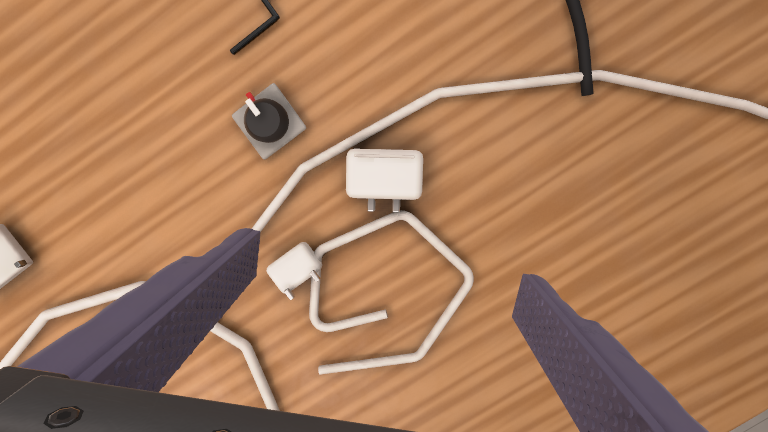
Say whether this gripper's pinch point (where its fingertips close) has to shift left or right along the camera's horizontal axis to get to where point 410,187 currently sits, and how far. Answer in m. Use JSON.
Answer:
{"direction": "right", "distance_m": 0.024}

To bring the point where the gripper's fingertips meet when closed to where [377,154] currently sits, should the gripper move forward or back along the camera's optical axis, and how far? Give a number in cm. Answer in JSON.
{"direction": "forward", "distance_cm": 20.8}

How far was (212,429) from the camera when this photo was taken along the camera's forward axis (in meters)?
0.067

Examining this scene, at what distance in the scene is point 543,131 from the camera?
17.06 inches

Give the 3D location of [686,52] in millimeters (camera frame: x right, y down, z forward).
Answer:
(303, -164, 419)

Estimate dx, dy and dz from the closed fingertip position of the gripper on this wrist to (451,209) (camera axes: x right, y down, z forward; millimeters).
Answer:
(70, -36, 240)

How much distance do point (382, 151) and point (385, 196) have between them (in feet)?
0.148

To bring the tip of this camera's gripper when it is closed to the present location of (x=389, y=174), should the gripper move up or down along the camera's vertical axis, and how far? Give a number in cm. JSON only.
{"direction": "up", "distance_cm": 7.0}

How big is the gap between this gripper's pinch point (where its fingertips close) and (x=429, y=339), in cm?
27.4

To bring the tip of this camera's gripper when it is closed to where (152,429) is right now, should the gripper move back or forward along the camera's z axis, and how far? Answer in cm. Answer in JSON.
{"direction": "back", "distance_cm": 14.2}

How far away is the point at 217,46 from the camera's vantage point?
0.438 metres

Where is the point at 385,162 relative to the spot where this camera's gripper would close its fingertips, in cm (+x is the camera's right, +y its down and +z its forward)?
(-0.1, -8.2, 21.0)

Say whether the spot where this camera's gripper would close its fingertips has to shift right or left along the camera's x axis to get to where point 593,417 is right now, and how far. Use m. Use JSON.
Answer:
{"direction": "right", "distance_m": 0.062}

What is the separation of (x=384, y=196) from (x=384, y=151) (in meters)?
0.045

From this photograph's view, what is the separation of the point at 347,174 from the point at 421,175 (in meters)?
0.075

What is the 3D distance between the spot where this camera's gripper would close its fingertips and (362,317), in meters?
0.264

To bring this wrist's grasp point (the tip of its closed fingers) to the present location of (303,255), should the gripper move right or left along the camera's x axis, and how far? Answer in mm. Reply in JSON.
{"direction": "left", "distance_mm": 86}

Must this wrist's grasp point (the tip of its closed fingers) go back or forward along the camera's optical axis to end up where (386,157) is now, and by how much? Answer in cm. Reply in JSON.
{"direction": "forward", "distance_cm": 20.8}

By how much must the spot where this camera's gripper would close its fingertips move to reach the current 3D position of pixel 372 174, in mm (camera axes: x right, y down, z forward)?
(-14, -70, 212)

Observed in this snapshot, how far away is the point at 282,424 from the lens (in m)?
0.070
